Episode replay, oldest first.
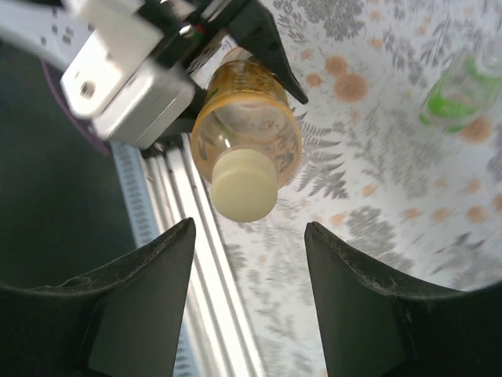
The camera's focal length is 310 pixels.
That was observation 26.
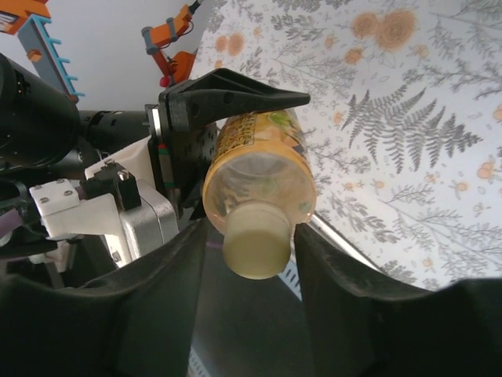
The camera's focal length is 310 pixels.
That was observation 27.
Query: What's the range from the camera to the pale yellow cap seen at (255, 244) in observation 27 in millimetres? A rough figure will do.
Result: 132
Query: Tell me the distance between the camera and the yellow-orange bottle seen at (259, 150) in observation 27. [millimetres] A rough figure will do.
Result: 150
